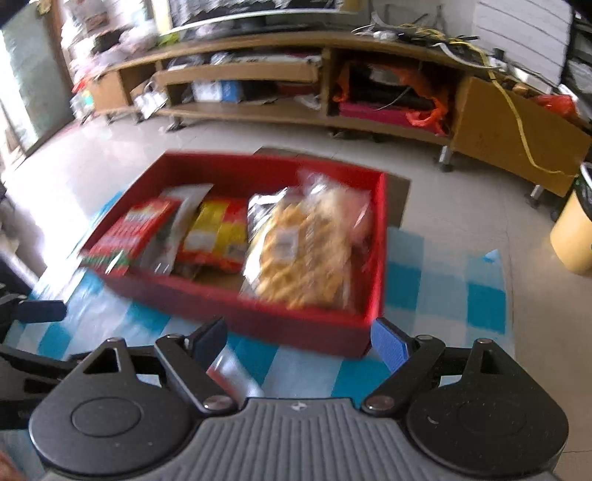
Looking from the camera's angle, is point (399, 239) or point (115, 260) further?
point (399, 239)

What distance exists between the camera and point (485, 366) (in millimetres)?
72

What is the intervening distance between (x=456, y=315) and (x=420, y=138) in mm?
670

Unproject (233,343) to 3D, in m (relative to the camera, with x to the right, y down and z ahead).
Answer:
(-0.057, 0.076, 0.231)

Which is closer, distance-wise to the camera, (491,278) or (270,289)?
(270,289)

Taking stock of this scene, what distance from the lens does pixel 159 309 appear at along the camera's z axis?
247 millimetres

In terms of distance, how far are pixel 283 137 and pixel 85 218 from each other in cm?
79.2

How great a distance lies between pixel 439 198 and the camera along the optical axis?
0.726m

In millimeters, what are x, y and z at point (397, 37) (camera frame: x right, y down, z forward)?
(288, -642, 572)

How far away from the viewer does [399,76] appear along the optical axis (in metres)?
0.651

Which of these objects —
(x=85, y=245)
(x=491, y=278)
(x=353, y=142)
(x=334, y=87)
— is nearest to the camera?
(x=85, y=245)

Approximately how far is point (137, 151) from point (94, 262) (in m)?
1.093

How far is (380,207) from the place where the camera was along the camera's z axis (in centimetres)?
24.6

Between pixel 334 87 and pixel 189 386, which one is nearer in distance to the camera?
pixel 189 386

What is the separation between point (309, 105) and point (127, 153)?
835mm

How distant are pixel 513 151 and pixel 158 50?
1466mm

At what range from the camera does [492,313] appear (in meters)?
0.233

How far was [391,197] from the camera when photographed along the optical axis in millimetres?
378

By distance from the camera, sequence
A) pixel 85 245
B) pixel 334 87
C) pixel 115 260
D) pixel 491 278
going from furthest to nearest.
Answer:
1. pixel 334 87
2. pixel 491 278
3. pixel 85 245
4. pixel 115 260

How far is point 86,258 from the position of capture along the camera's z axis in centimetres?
19.4

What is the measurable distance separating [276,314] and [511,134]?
78.1cm

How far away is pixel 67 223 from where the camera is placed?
767 millimetres

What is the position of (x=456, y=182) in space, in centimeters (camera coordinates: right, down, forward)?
(51.5, -24.7, 77.2)
